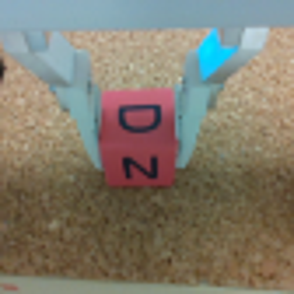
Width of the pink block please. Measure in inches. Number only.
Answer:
1.3
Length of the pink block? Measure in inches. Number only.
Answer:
1.8
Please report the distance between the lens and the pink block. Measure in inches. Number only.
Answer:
6.5
